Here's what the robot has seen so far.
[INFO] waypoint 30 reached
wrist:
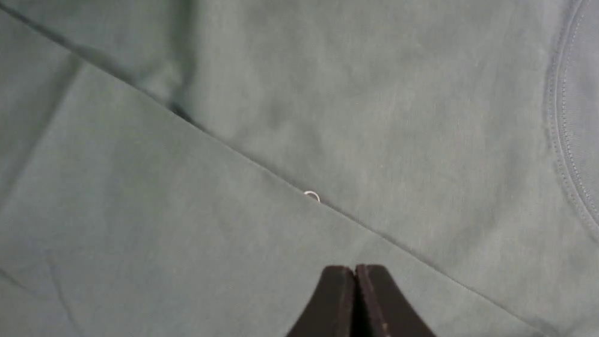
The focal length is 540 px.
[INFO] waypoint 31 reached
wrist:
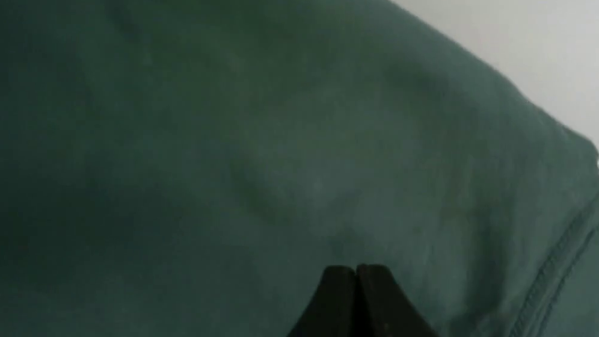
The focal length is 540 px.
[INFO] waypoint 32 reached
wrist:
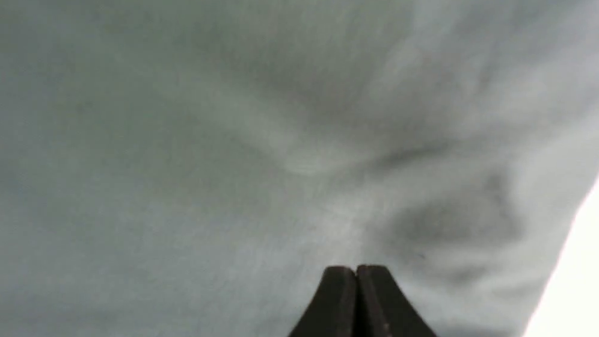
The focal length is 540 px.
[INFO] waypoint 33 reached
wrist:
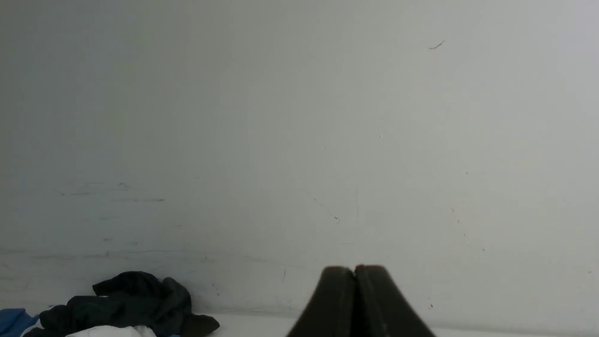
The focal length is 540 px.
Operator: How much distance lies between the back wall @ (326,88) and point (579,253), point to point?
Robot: 0.457 m
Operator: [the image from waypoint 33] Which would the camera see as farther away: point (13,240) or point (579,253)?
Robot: point (13,240)
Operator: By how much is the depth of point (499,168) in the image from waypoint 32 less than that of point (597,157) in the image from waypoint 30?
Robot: 0.105 m
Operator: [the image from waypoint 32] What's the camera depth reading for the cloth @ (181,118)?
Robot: 0.169 m
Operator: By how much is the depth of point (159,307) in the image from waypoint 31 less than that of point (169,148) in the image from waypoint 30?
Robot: 0.037 m
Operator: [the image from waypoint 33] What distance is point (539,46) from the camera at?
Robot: 0.740 m
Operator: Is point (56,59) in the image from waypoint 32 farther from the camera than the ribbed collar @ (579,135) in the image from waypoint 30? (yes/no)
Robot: no
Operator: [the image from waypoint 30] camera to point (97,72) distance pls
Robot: 0.254 m
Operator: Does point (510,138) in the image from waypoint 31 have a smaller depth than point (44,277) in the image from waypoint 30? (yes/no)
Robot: yes
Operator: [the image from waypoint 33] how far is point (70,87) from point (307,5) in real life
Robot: 0.437 m
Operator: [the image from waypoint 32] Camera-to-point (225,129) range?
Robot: 0.167 m
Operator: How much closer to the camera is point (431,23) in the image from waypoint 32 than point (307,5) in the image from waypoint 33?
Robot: 0.662 m
